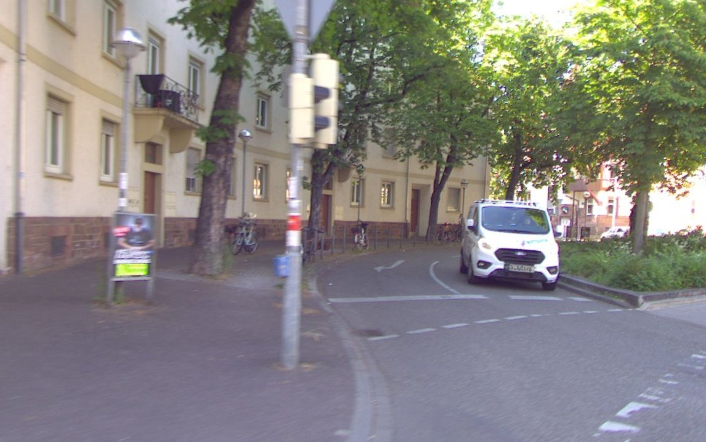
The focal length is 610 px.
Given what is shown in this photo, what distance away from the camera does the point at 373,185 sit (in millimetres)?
36517

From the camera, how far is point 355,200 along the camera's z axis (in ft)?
116

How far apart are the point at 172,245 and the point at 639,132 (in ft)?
46.6

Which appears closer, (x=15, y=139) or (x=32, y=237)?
(x=15, y=139)

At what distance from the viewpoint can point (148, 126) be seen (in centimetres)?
1688

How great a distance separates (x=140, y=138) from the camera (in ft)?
55.5

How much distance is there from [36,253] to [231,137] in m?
4.33

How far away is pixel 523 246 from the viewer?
13967mm

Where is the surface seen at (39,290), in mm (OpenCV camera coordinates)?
(-4695, 1001, 8788)

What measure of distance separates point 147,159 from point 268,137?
9.10m

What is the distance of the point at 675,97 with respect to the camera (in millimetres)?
16156

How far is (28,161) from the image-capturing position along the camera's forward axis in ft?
36.0

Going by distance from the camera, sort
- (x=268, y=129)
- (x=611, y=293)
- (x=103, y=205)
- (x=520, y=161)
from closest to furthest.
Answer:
(x=611, y=293)
(x=103, y=205)
(x=268, y=129)
(x=520, y=161)

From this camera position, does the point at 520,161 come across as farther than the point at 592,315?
Yes

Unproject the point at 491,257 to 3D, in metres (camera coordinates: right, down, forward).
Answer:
(3.10, 0.80, 14.10)

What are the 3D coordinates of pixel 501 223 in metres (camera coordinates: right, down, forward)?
(3.54, 0.06, 15.07)

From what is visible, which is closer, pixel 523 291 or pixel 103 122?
pixel 523 291

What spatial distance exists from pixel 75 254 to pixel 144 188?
5.44 metres

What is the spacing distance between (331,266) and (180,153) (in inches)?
261

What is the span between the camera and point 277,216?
28644 millimetres

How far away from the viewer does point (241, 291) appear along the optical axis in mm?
10462

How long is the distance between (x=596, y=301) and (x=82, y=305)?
9.66 meters

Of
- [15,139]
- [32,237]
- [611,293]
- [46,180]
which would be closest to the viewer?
[15,139]
